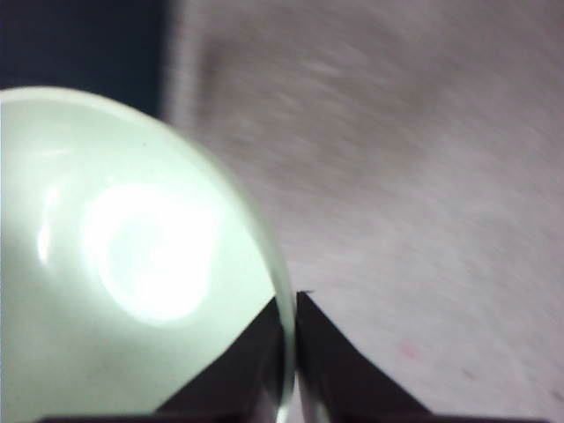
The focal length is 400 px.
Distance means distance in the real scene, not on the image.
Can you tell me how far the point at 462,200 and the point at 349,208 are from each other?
6.4 centimetres

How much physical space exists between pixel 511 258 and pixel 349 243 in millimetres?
92

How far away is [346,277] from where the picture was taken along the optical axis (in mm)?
249

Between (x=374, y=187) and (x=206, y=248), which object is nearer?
(x=206, y=248)

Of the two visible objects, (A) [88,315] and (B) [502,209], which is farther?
(B) [502,209]

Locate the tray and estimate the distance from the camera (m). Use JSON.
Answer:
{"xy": [79, 44], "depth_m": 0.241}

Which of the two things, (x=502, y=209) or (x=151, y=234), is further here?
(x=502, y=209)

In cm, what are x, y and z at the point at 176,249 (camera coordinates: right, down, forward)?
(-4.2, 1.5, 14.8)

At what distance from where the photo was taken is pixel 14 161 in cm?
13.2

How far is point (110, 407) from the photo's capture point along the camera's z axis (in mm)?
144

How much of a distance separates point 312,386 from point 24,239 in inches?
4.79

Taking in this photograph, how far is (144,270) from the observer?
15.2cm

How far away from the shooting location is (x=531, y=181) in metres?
0.221

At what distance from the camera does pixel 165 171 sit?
135 millimetres

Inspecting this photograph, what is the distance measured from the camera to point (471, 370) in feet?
0.814

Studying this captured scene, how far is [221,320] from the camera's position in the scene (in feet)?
0.482

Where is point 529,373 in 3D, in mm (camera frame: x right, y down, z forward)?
(145, 99, 243)

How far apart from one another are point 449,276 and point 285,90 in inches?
5.76
